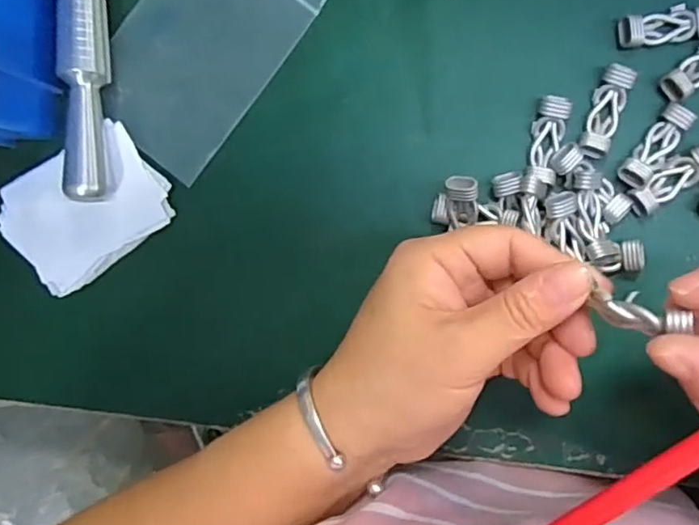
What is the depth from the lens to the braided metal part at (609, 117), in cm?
28.9
